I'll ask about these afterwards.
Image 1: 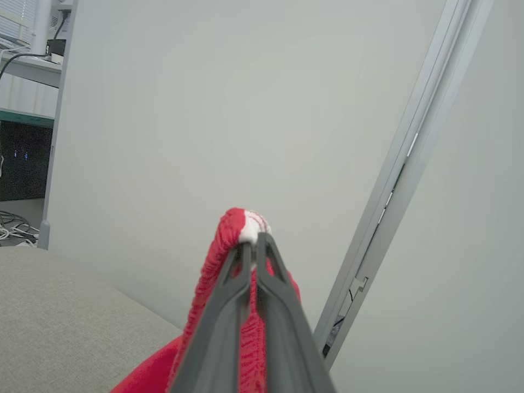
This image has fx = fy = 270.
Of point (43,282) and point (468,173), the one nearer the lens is point (43,282).
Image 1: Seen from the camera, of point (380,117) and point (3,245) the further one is point (3,245).
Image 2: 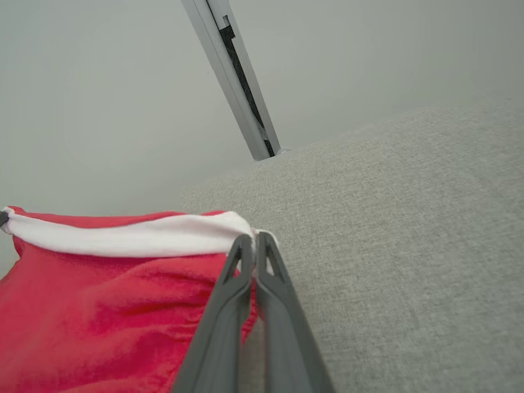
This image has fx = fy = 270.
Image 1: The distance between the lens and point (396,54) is 53.6 centimetres.
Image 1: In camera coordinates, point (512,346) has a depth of 46.1 centimetres.
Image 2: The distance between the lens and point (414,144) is 21.9 centimetres.
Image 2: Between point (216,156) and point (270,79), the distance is 19.3 centimetres.
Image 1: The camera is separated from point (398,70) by 53.4 centimetres.
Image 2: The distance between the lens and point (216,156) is 60.3 centimetres.
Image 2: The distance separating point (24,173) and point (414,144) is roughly 81.0 centimetres.
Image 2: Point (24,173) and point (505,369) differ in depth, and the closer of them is point (505,369).
